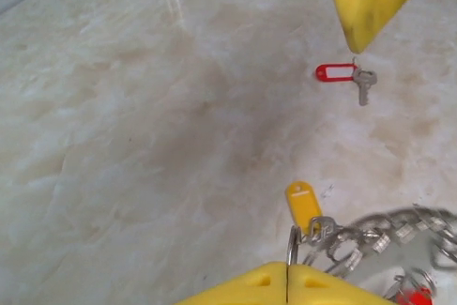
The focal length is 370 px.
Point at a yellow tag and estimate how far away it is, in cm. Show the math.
Pixel: (300, 200)
Edge pixels: (290, 211), (317, 201)
Size in the image = √((317 - 290)² + (211 - 201)²) = 29 px
True size ≈ 2.3 cm
Depth = focal length · true size / size in the image = 370 · 2.3 / 29 = 29.3 cm
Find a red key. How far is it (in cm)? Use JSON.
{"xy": [342, 73], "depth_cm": 39.4}
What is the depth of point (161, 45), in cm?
43.7
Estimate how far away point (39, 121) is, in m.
0.359
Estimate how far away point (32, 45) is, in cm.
44.1
